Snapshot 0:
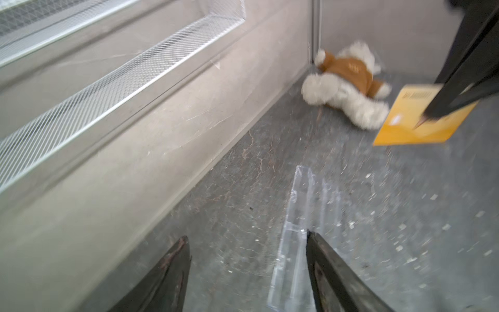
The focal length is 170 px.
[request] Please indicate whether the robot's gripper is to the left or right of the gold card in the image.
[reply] Left.
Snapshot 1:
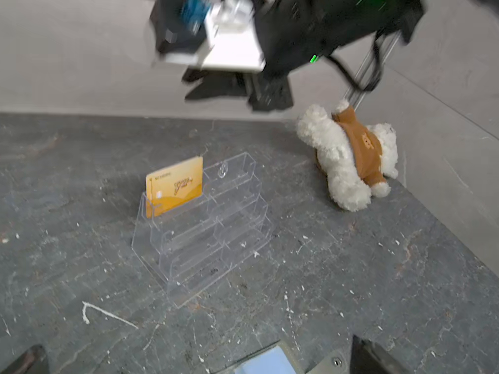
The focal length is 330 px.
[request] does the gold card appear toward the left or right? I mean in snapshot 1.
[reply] Left.
